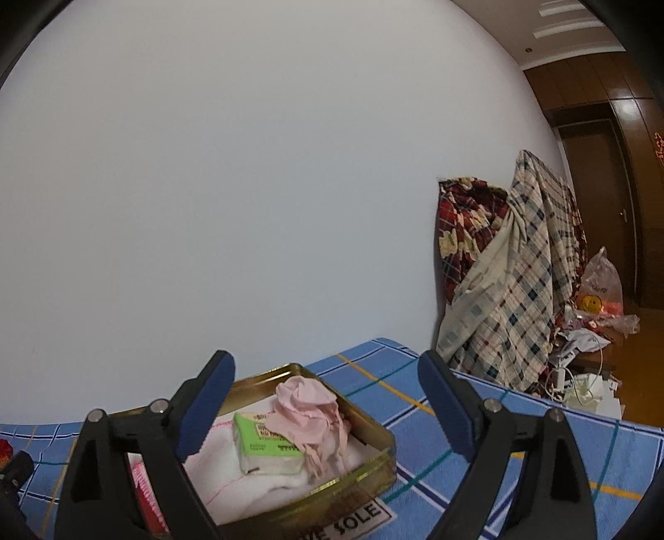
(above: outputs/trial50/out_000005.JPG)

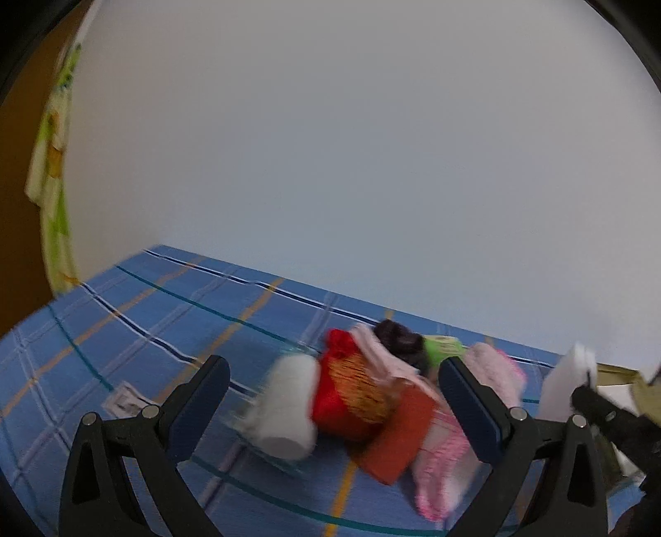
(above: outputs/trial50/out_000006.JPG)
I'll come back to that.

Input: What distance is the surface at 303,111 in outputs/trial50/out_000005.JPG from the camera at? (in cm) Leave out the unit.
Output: 36.5
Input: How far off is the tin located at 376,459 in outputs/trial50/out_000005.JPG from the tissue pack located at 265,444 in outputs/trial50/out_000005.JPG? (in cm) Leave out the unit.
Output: 8.6
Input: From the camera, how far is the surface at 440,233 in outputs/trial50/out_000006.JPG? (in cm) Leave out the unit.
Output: 27.7
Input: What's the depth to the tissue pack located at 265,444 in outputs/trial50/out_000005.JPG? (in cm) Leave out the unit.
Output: 16.8
